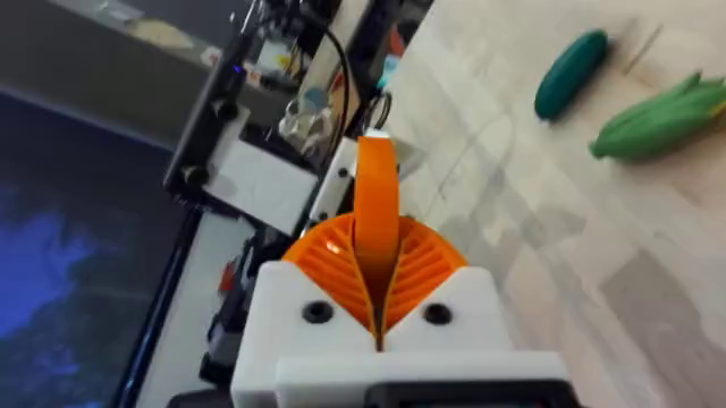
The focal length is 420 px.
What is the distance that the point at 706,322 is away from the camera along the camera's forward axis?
237 millimetres

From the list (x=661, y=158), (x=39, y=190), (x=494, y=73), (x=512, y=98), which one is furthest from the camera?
(x=39, y=190)

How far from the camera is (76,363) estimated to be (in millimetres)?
2049

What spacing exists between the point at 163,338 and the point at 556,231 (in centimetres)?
211.7

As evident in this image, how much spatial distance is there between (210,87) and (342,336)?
0.994ft

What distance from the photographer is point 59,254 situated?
2.414 m

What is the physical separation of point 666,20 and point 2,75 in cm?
413.6

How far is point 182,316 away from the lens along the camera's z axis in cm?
210.1

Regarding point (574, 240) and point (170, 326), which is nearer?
point (574, 240)

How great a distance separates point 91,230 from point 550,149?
2.953m

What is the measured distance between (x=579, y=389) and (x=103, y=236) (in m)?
2.979

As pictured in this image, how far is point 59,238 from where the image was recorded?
2486 millimetres

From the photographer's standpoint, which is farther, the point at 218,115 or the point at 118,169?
the point at 118,169

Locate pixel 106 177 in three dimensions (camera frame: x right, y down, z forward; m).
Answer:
(-1.901, -0.147, 3.004)

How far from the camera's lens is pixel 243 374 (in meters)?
0.100

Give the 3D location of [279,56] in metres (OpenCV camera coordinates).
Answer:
(-0.900, -1.441, 4.213)

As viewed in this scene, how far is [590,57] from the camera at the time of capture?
1.213ft

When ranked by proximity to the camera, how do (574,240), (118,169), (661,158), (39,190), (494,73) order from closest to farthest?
(661,158) < (574,240) < (494,73) < (39,190) < (118,169)

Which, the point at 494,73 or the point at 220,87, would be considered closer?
the point at 220,87

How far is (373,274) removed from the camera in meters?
0.154

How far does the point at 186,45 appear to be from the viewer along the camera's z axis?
3.536 m

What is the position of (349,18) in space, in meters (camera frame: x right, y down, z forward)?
(-0.090, -0.884, 2.044)

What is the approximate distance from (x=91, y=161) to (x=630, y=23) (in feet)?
11.531
